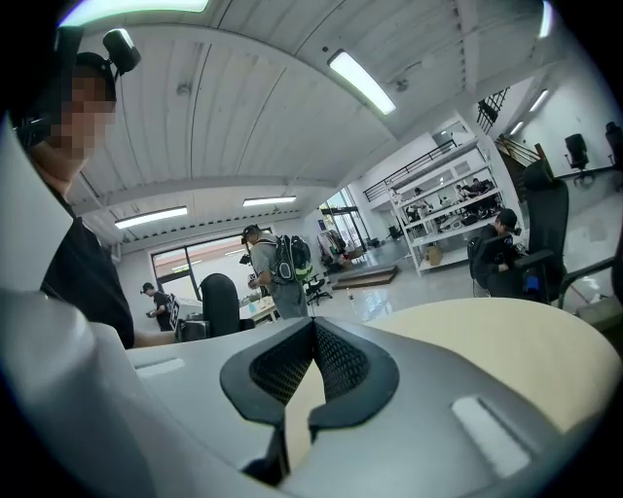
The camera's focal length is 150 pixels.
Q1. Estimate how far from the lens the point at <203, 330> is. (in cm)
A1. 18.6 cm

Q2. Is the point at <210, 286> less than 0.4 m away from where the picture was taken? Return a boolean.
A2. True

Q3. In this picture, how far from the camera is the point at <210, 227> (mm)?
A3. 3570 mm

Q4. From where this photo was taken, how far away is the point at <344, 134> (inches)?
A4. 86.9 in

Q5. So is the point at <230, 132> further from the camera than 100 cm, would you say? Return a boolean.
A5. True

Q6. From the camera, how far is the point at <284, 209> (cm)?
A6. 484.8 cm

